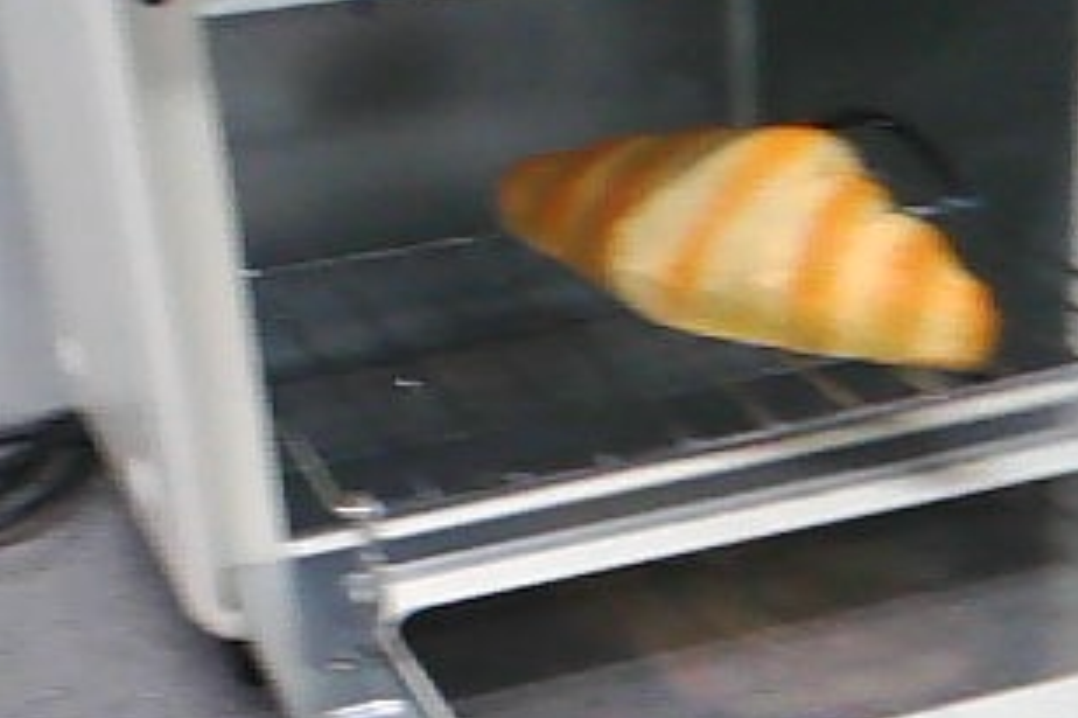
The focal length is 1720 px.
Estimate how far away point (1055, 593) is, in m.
0.483
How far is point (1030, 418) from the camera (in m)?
0.500
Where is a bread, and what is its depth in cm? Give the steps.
Pixel: (757, 246)
Endpoints: (737, 343), (768, 128)
Apparent span = sqrt((768 - 737)^2 + (343 - 128)^2) = 217 px
Real span ≈ 5.9 cm
Distance = focal length * real span / apparent span = 1720 * 5.9 / 217 = 46.8 cm
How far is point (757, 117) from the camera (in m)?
0.667
